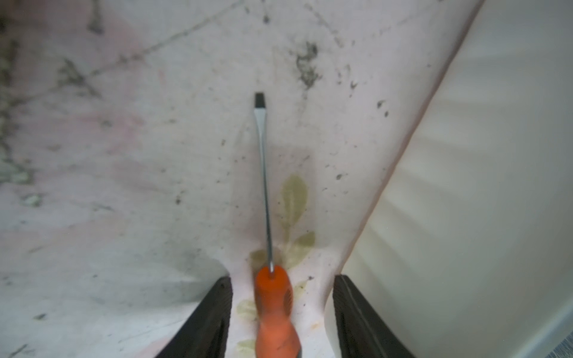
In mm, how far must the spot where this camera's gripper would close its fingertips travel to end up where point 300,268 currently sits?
19

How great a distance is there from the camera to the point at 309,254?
0.361 ft

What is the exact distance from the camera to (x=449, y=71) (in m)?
0.09

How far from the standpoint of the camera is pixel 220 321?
0.08 m

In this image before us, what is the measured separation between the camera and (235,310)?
106 millimetres

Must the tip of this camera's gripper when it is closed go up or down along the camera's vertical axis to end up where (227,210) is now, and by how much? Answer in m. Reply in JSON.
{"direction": "up", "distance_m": 0.037}

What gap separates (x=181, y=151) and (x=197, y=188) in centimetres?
1.4

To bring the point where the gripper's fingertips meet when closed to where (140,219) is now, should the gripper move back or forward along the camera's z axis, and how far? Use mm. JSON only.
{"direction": "back", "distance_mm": 25}

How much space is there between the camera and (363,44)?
0.245 ft

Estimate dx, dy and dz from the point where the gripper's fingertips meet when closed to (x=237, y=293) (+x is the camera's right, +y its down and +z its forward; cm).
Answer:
(-2.3, 0.6, 0.6)

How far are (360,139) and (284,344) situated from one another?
101mm

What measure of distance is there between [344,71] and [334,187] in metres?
0.05

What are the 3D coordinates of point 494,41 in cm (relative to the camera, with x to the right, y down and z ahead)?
(7.7, -4.6, 7.3)

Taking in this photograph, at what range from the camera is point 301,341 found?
0.473 feet

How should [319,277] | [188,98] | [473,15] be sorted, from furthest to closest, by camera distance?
[319,277] > [473,15] > [188,98]

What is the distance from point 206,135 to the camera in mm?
67

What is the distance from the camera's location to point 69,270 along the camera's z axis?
6.8 centimetres

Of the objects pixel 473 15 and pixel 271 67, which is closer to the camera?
pixel 271 67

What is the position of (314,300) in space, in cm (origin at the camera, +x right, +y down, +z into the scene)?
(2.1, 7.7, 13.0)

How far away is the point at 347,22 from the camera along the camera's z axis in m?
0.07

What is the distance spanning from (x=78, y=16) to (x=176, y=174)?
0.04 m

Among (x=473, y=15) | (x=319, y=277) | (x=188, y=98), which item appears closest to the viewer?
(x=188, y=98)

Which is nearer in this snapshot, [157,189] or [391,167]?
[157,189]

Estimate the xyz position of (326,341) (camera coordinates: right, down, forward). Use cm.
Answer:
(3.4, 12.3, 15.7)

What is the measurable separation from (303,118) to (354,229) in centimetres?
7.1
